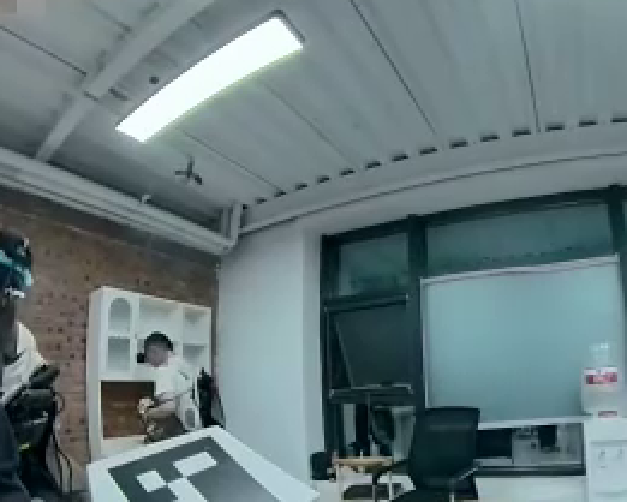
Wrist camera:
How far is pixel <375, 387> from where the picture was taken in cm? 295 cm.
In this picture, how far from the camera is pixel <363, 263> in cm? 350 cm.
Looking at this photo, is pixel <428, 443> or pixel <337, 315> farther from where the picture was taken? Pixel <337, 315>.
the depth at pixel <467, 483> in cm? 166 cm.
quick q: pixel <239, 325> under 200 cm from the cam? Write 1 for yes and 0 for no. 0
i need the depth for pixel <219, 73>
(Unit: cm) 184 cm.
